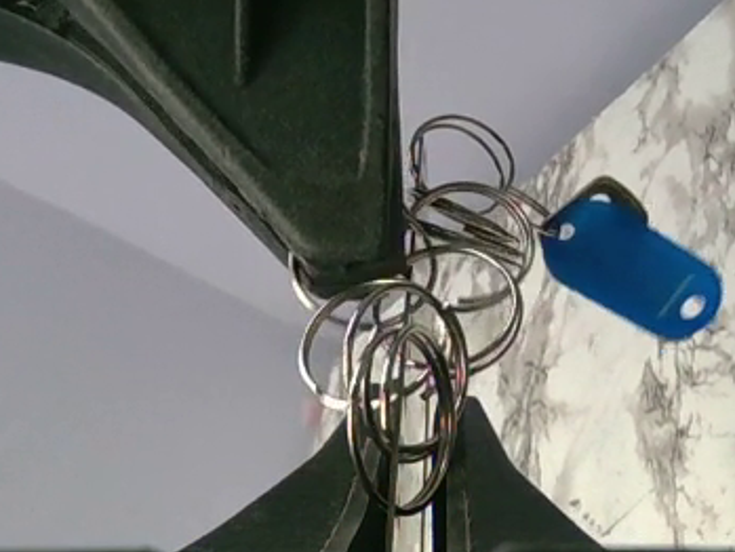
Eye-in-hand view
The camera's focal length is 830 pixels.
Depth reading at point 626,249?

About 6.7 inches

Nearer to camera: point 335,7, or point 733,138?

Point 335,7

Not the pixel distance, the real one: how far is point 272,196 from point 295,443?

About 33.7 inches

Please tell me the depth of point 295,443 as seen from the camera.

About 37.6 inches

how far point 34,403 from point 733,138

About 26.2 inches

Which of point 34,403 and point 272,196 is at the front, depth-wise?

Point 272,196

In this photo, does point 413,51 lie less than 10 inches from the point the shot was taken from?

No

how far between point 335,7 and point 626,249

About 3.1 inches

